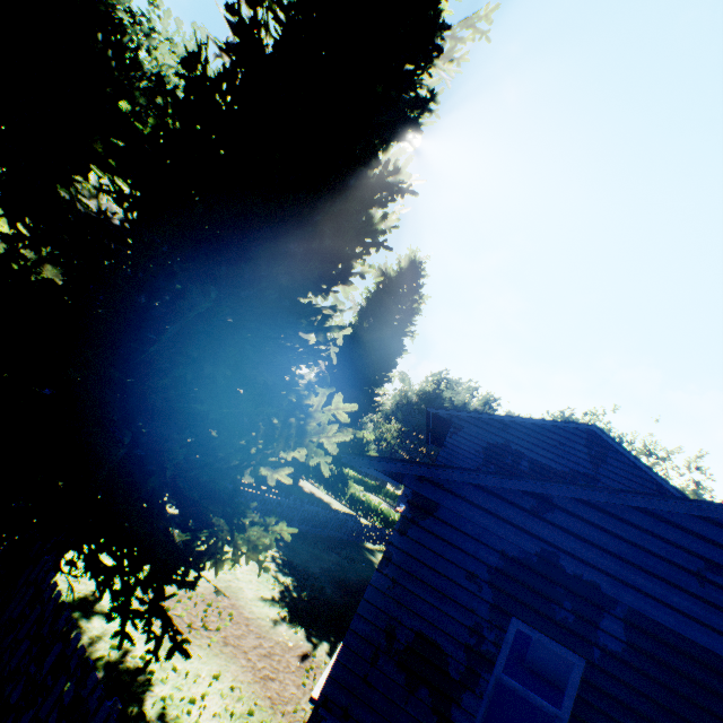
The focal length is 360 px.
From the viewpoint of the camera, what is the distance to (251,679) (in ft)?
22.2

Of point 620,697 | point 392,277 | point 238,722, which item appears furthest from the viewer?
point 392,277

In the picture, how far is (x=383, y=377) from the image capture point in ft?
110

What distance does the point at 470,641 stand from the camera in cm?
540

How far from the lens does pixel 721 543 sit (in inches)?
209

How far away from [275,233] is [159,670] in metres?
7.32

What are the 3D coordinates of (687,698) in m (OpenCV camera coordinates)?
(4.33, 4.48, 4.80)

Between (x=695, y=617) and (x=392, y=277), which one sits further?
(x=392, y=277)

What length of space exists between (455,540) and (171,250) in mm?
5880

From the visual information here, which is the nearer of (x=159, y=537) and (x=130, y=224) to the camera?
(x=159, y=537)

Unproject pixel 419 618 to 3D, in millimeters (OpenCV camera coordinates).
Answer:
(902, 3982, 5602)

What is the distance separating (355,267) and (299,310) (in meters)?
1.88

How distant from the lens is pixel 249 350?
5.08 metres

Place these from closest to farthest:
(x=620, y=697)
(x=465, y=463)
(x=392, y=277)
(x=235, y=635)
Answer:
(x=620, y=697), (x=235, y=635), (x=465, y=463), (x=392, y=277)

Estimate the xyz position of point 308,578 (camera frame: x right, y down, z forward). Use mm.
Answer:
(-1887, 7811, 12984)

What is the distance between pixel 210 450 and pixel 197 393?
1.40 meters

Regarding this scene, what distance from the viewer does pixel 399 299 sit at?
113 ft

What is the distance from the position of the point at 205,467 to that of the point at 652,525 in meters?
6.59

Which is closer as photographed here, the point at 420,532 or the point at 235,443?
the point at 235,443

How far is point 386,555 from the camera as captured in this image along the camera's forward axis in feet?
19.6

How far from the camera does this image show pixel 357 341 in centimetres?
3225

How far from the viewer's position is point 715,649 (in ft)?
16.1

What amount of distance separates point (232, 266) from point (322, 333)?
1.95 meters
